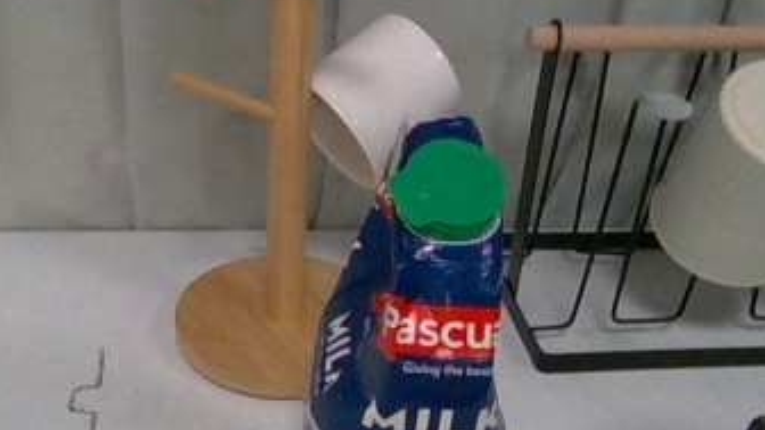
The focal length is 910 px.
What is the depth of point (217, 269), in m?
0.556
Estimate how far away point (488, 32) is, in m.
0.534
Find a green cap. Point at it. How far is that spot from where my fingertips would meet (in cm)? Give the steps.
Where the fingertips would meet: at (345, 424), depth ≈ 10.2 cm
Green cap: at (445, 185), depth ≈ 26.2 cm
Ahead = object depth - fingertip depth = 26.2 - 10.2 = 16.0 cm
Right of the fingertips ≈ 4.3 cm
Down from the fingertips ≈ -3.5 cm
Distance = √(ahead² + right² + down²) = √(16.0² + 4.3² + (-3.5)²) = 16.9 cm
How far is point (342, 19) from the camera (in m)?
0.517
